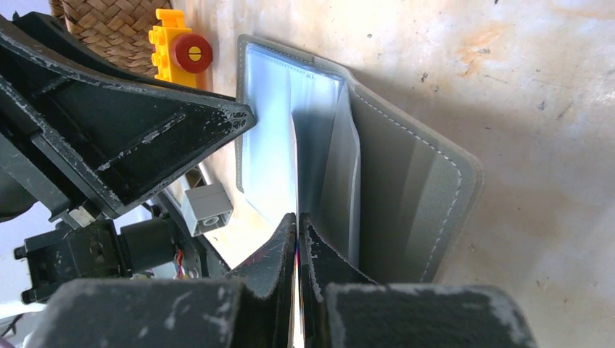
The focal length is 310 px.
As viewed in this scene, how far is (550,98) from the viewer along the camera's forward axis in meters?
0.078

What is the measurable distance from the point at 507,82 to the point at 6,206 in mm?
219

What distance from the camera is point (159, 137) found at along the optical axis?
15.8 centimetres

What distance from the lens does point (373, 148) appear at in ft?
0.398

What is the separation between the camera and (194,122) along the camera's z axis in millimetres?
162

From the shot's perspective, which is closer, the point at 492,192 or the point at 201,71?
the point at 492,192

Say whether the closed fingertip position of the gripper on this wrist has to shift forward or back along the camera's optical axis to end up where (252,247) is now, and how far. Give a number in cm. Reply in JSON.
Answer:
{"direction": "forward", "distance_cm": 10.5}

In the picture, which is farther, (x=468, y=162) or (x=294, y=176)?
(x=294, y=176)

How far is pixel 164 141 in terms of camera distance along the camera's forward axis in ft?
0.523

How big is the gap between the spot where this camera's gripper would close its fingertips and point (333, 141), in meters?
0.041

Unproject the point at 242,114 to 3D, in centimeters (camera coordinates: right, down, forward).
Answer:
(-3.5, -3.4, 17.0)

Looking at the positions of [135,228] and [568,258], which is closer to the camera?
[568,258]

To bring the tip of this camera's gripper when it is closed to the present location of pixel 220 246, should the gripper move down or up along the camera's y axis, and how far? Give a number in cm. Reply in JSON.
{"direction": "down", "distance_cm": 5.1}

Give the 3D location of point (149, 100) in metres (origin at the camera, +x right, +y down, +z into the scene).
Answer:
(-0.077, -0.037, 0.151)

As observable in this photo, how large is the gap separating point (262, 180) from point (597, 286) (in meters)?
0.147

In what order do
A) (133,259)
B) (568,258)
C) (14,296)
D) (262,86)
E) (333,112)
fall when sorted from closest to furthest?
1. (568,258)
2. (333,112)
3. (262,86)
4. (14,296)
5. (133,259)

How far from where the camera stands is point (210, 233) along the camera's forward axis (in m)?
0.331

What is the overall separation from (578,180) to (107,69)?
0.666 feet

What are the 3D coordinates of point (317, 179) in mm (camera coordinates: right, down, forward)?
(4, 2, 147)

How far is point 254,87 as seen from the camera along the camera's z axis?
0.171 metres

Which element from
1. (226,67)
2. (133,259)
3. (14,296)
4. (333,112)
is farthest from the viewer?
(133,259)

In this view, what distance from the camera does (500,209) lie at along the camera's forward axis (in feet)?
0.307

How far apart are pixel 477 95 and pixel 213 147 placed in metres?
0.127

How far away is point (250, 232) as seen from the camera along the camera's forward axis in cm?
24.8

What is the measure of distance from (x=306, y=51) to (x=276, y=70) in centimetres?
1.8

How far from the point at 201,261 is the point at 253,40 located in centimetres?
25.9

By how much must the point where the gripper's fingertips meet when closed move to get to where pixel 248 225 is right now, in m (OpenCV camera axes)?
(-0.043, 0.019, 0.099)
